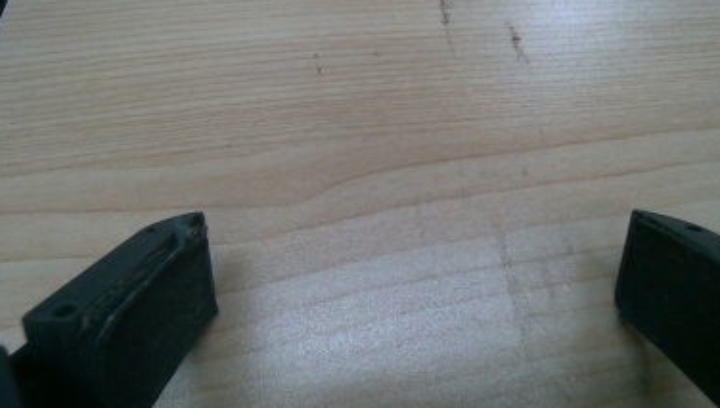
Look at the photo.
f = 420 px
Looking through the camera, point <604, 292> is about 92 millimeters away.
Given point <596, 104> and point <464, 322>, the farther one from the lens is point <596, 104>.
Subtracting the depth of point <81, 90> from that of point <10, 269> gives -28 millimeters.
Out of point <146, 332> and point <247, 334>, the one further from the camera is point <247, 334>.
